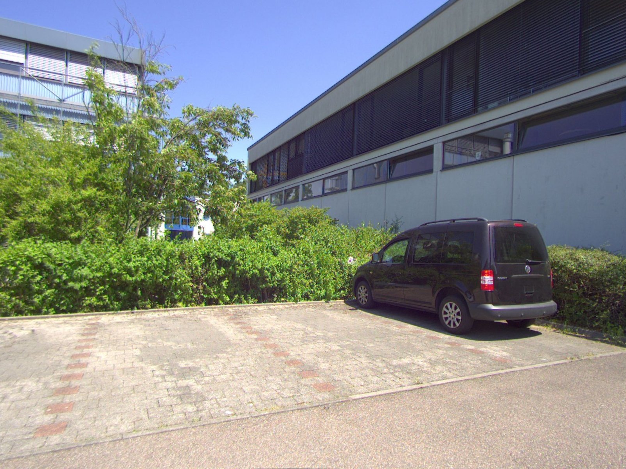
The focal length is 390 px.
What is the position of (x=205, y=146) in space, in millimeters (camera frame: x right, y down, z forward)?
(-3141, -2487, 11196)

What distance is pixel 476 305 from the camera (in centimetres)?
603

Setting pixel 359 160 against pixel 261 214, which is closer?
pixel 359 160

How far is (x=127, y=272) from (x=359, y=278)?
16.4 feet

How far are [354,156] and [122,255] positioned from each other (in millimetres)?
12757

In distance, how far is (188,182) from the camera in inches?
471

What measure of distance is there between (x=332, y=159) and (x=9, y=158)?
14874mm

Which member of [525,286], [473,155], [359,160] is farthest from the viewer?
[359,160]

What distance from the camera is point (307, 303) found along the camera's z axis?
29.1ft

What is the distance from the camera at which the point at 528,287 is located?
622cm

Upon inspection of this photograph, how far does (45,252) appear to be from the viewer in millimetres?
7112

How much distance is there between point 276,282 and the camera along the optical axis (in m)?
9.28

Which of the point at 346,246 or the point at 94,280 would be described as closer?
the point at 94,280

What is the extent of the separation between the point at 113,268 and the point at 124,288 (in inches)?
20.8

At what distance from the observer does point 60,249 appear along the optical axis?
711 cm

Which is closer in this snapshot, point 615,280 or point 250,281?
point 615,280

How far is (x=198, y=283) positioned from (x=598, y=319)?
24.9ft

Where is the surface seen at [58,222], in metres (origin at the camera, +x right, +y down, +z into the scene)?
(-5.32, -0.23, 7.83)

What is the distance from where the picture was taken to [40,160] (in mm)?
7737

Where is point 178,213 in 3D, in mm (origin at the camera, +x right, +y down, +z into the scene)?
(-4017, -605, 11328)

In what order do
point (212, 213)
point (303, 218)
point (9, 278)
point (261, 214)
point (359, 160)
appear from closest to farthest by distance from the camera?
point (9, 278) → point (212, 213) → point (303, 218) → point (359, 160) → point (261, 214)

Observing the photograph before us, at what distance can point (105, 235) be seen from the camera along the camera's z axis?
7.43m

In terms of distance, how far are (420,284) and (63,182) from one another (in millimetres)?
7443
